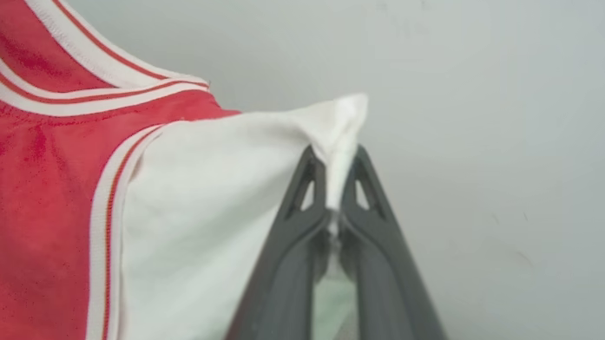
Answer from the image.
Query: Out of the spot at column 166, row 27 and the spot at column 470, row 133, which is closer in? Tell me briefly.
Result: I'd say the spot at column 470, row 133.
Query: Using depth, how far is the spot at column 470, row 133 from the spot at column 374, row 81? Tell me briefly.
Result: About 13cm.
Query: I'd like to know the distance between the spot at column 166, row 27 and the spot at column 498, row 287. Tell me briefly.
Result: About 58cm apart.
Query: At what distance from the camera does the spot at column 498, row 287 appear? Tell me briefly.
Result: 55cm or so.
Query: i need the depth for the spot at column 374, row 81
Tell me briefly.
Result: The camera is 50cm from the spot at column 374, row 81.
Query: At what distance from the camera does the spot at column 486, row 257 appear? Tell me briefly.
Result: Roughly 54cm.
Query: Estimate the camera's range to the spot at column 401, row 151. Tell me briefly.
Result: Estimated at 53cm.
